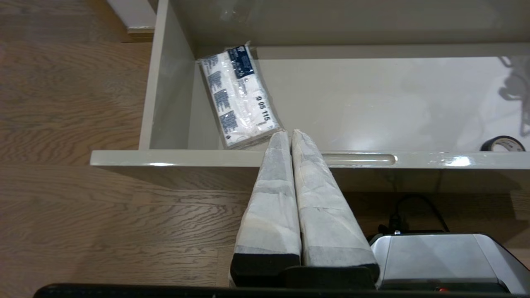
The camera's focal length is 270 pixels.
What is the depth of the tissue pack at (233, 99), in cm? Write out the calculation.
Physical span: about 10.3 cm
Edge pixels: (213, 106), (265, 88)
Span in the image = sqrt((265 - 213)^2 + (106 - 88)^2) = 55 px
Depth = focal length * physical span / span in the image = 270 * 10.3 / 55 = 50.6 cm
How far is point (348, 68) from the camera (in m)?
0.55
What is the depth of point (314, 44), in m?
0.56
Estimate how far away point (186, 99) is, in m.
0.51
